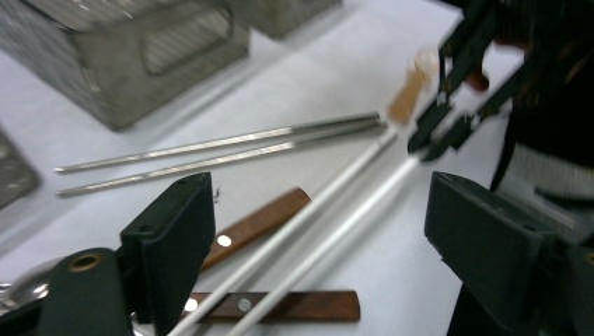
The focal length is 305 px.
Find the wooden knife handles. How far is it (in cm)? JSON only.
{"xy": [255, 226], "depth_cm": 17.9}
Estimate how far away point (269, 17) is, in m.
0.308
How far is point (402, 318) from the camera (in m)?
0.170
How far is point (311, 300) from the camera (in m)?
0.159
